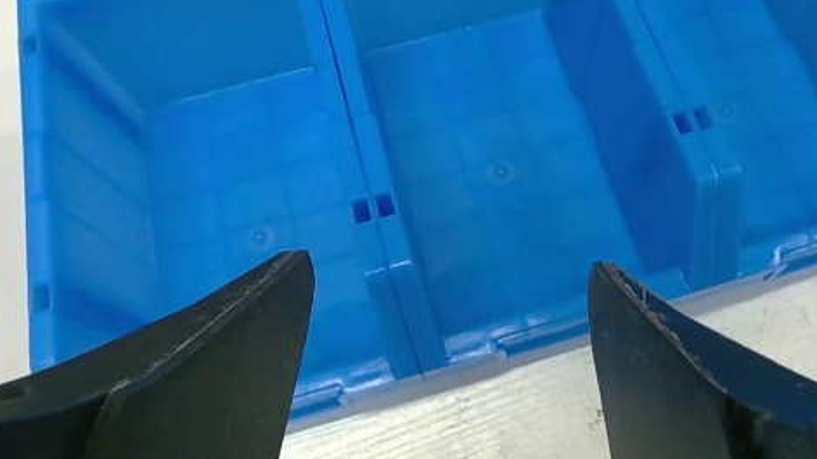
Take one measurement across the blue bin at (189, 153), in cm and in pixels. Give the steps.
Real size ≈ 14.8 cm
Edge pixels: (27, 234), (356, 156)
Apparent size = √((356 - 27)² + (234 - 156)²) = 338 px
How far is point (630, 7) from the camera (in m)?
0.34
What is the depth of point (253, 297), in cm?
11.5
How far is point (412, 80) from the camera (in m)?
0.45
